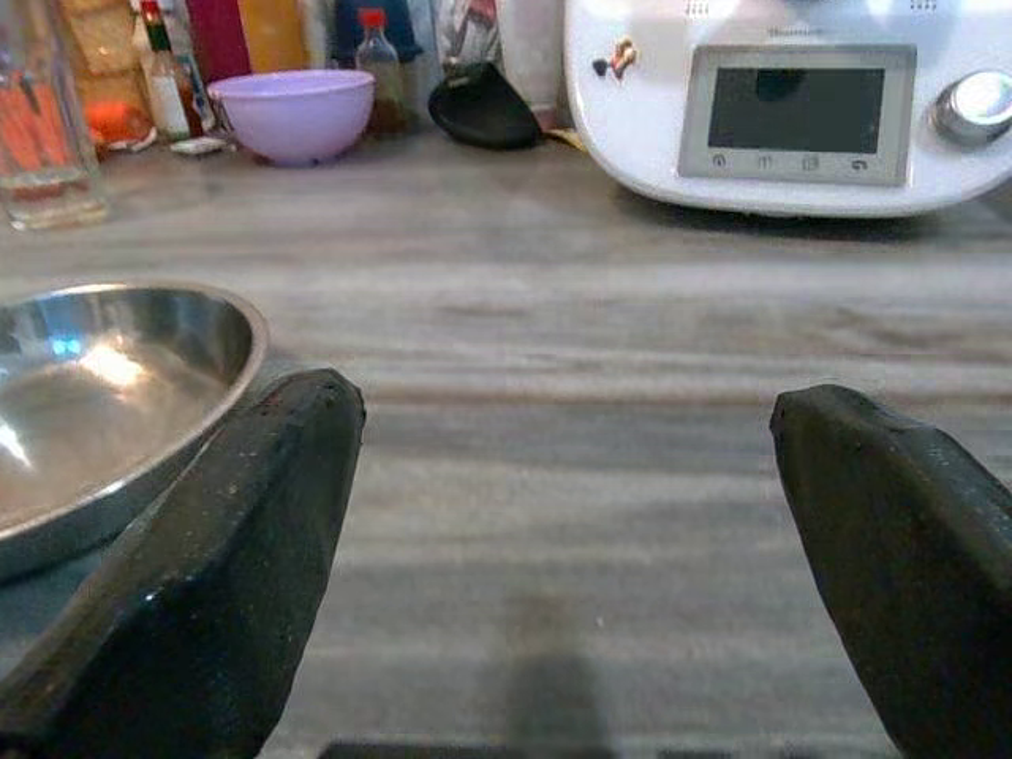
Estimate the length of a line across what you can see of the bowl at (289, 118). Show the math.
Physical size: about 11.5 cm
Endpoints: (231, 122), (369, 114)
Apparent size = sqrt((369 - 231)^2 + (122 - 114)^2) = 138 px
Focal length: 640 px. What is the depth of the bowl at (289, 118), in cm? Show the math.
Distance = focal length * physical size / apparent size = 640 * 11.5 / 138 = 53.3 cm
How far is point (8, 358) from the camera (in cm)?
24.1
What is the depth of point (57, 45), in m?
0.400
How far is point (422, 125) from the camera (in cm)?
67.0
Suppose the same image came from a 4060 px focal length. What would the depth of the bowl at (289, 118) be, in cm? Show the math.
Distance = focal length * physical size / apparent size = 4060 * 11.5 / 138 = 338.3 cm
